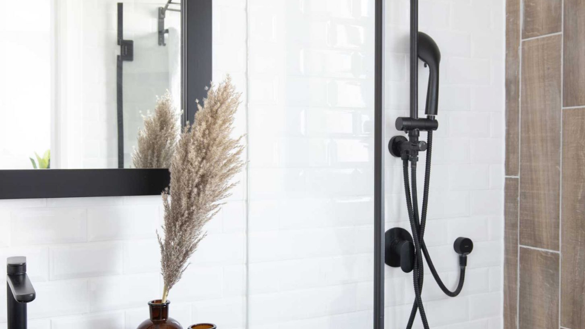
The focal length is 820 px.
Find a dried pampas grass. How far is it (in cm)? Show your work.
Location: (199, 180)
Edge pixels: (162, 300), (230, 79)
Size in the image = √((230 − 162)² + (300 − 79)²) = 231 px
Real size ≈ 39.9 cm
Depth = focal length × real size ÷ size in the image = 820 × 39.9 ÷ 231 = 141.6 cm
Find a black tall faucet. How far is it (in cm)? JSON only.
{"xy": [17, 303], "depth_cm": 135.6}
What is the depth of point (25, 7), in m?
1.452
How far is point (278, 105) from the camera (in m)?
1.589
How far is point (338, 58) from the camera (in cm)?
138.9
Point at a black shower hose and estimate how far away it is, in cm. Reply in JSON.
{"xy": [419, 269], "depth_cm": 180.8}
